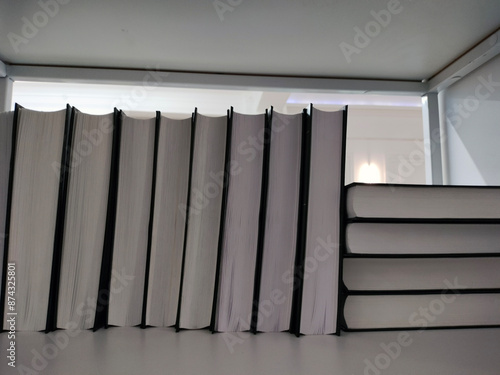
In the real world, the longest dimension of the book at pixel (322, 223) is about 20.5 cm.
